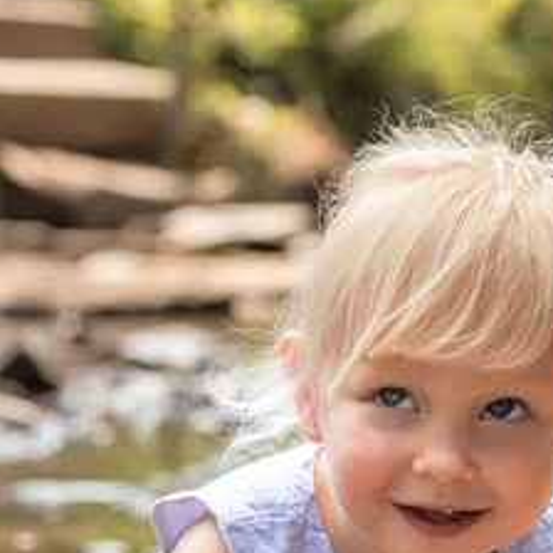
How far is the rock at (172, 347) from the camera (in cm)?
824.2
